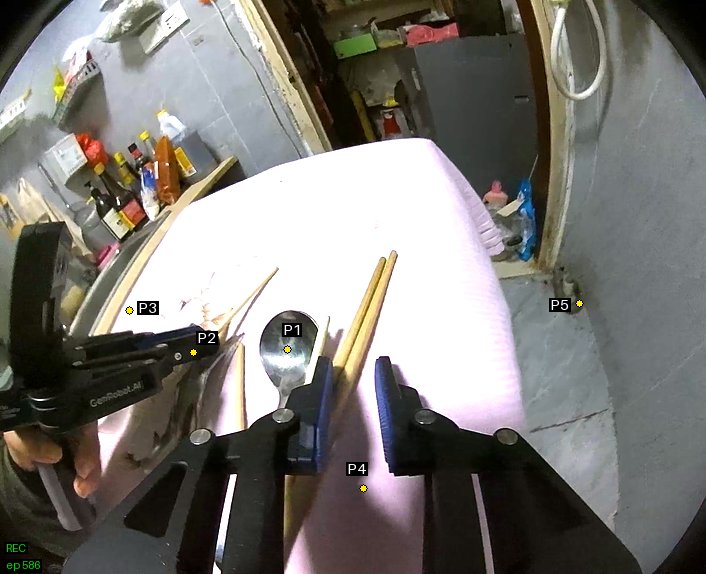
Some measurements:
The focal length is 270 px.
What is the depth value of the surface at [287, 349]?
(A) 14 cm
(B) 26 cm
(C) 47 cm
(A) 14 cm
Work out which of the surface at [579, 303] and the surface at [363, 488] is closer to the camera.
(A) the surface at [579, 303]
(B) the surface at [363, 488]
(B) the surface at [363, 488]
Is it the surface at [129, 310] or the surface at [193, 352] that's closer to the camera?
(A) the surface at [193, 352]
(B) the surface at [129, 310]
(A) the surface at [193, 352]
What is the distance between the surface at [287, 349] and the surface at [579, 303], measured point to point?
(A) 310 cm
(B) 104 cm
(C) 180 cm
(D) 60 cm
(B) 104 cm
